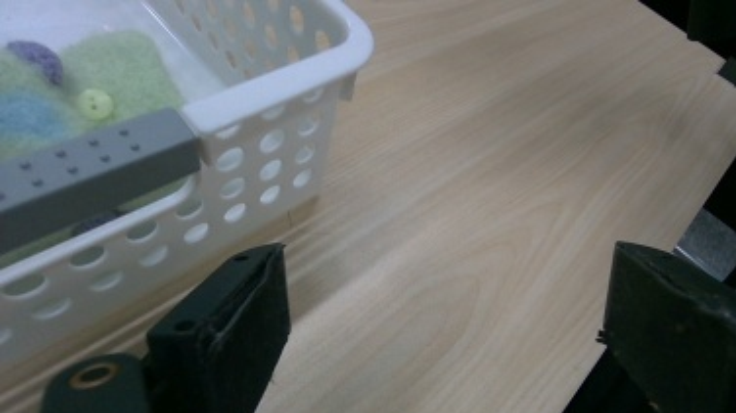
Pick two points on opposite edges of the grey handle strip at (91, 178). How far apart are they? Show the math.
Real size: about 1.6 cm
Opposite edges: (75, 137), (105, 211)
Size in pixels = sqrt((105 - 75)^2 + (211 - 137)^2) = 80 px
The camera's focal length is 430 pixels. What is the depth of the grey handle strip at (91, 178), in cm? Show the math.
Depth = focal length * real size / size in pixels = 430 * 1.6 / 80 = 8.6 cm
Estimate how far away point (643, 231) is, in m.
0.24
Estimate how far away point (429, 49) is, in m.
0.28
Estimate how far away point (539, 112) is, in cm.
27.6
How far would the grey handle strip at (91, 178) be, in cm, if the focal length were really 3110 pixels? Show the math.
Depth = focal length * real size / size in pixels = 3110 * 1.6 / 80 = 62.2 cm
